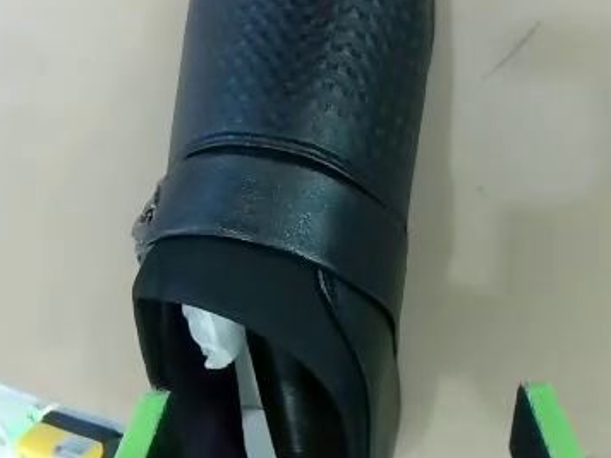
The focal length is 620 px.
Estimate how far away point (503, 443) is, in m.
0.235
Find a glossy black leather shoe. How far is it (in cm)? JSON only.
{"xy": [275, 230], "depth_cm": 14.5}
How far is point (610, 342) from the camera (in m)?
0.213
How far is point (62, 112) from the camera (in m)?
0.257
